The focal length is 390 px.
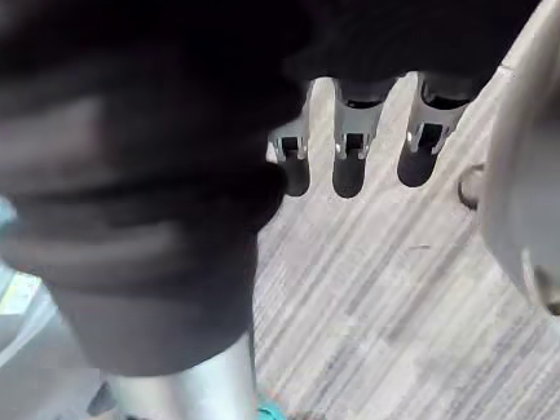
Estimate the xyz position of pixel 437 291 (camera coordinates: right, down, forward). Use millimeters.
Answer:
(213, 110, 506)

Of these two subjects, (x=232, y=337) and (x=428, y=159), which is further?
(x=428, y=159)

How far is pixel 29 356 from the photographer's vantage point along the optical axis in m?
0.484

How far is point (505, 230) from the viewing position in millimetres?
121

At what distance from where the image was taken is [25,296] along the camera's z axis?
0.441m

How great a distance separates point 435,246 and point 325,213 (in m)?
0.165

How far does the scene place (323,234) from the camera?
58.1 cm

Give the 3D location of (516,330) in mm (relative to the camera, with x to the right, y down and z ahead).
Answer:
(301, 153, 464)

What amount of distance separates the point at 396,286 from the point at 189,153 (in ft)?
1.714

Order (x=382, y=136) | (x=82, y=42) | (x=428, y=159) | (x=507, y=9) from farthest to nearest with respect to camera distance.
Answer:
(x=382, y=136) > (x=428, y=159) > (x=507, y=9) > (x=82, y=42)

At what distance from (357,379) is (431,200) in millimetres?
271

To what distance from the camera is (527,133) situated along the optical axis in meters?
0.108

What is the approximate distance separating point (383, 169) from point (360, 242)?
111 mm

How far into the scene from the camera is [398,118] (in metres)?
0.568

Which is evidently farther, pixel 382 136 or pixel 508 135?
pixel 382 136

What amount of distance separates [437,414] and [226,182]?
55.0cm

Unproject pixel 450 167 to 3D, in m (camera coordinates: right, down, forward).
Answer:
(0.236, -0.059, 0.528)

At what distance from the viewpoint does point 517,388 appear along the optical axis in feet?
1.488

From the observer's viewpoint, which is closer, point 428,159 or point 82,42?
point 82,42

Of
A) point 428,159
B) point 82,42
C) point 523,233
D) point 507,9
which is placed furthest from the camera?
point 428,159

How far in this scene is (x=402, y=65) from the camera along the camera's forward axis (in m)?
0.078

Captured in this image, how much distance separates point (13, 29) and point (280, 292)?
57.0cm

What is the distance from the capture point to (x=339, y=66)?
0.246ft
